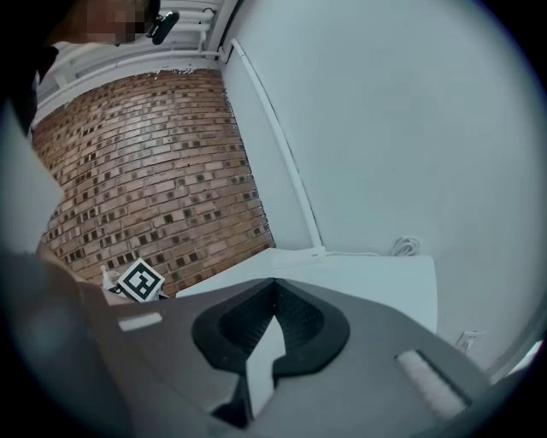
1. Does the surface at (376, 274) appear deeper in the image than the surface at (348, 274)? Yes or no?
No.
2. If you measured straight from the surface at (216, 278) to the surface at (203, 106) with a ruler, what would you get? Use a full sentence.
The direct distance between the surface at (216, 278) and the surface at (203, 106) works out to 114.5 cm.
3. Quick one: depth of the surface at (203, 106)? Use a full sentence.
From the viewpoint of this photo, the surface at (203, 106) is 70.8 cm away.
